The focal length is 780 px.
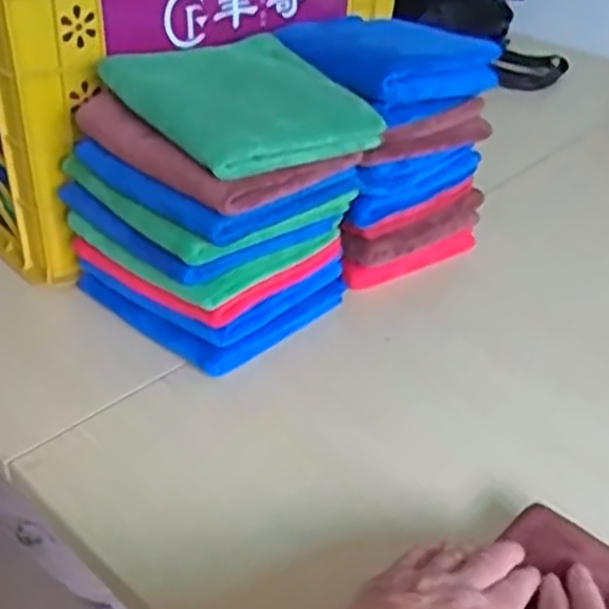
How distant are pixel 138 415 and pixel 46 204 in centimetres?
21.9

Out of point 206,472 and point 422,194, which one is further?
point 422,194

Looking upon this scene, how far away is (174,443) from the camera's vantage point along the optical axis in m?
0.640

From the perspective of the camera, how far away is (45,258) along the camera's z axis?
735 millimetres

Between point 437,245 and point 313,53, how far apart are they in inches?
9.39

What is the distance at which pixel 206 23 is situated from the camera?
0.712 meters

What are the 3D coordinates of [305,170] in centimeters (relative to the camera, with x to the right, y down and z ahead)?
(0.1, -9.8, 57.6)

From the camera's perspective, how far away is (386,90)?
62.7 centimetres

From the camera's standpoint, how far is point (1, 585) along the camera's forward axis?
1758mm

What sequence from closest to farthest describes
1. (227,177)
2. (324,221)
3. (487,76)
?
(227,177)
(324,221)
(487,76)

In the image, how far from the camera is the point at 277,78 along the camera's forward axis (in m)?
0.632

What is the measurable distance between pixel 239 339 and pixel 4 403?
31.3cm

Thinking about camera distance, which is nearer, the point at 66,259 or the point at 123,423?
the point at 123,423

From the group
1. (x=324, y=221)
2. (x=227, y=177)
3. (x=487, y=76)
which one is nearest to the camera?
(x=227, y=177)

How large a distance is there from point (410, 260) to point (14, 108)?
393mm

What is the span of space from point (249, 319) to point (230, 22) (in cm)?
28.9

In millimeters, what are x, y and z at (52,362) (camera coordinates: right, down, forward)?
(-260, 60, 799)

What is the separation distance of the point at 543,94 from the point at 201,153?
0.954 metres

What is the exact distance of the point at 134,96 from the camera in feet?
1.923

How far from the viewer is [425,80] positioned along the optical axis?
66.1 cm

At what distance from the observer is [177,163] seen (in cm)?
55.5

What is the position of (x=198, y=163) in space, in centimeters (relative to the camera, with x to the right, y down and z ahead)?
(-7.2, -9.6, 53.1)

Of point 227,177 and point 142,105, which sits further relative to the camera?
point 142,105
